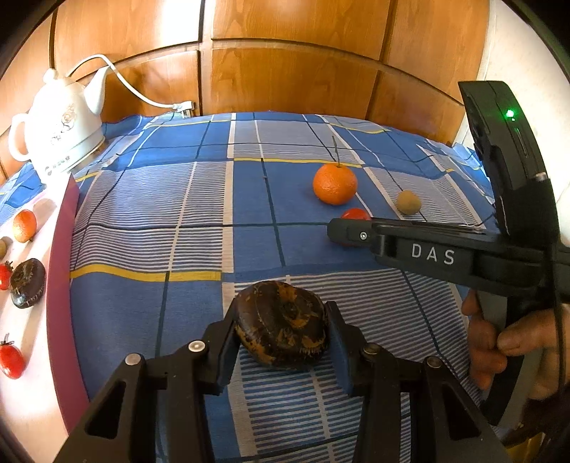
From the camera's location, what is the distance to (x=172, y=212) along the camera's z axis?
0.554 ft

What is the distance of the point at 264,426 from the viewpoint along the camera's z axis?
0.078 meters

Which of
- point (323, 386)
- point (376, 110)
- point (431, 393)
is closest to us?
point (431, 393)

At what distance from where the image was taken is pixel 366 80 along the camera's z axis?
36.8 cm

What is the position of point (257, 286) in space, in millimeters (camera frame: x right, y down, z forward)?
(-12, 18, 99)

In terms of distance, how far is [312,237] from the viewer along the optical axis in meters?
0.170

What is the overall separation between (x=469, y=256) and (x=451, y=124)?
2.415 ft

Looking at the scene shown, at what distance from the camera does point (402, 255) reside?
3.49 inches

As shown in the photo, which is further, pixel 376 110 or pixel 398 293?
pixel 376 110

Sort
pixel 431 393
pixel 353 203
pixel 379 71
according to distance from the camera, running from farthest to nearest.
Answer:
1. pixel 379 71
2. pixel 353 203
3. pixel 431 393

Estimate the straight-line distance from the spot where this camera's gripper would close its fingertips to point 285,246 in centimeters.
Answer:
4.6

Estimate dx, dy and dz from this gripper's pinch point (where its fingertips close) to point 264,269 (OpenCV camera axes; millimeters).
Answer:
(-12, -21, 12)

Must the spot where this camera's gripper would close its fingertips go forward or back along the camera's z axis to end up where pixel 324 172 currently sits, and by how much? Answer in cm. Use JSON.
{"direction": "forward", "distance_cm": 5.6}

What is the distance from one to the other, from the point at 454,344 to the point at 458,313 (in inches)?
1.15

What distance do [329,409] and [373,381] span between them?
0.156 ft

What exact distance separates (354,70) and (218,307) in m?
0.524

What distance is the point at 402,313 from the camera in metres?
0.130

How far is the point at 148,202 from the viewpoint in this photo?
0.173m

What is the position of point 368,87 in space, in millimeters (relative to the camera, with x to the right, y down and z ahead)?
(200, -376, 382)

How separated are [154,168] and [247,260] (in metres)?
0.173

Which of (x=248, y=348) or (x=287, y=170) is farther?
(x=287, y=170)

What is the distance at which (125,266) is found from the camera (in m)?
0.125

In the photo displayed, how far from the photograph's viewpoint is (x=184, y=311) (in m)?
0.115

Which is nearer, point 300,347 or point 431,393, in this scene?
point 431,393

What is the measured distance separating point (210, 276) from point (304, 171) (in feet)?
0.532

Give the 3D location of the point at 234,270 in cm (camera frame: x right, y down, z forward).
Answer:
(-3.2, 1.4, 13.9)

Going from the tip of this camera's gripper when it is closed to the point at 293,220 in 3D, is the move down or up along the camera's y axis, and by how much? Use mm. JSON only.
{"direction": "up", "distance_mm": 58}
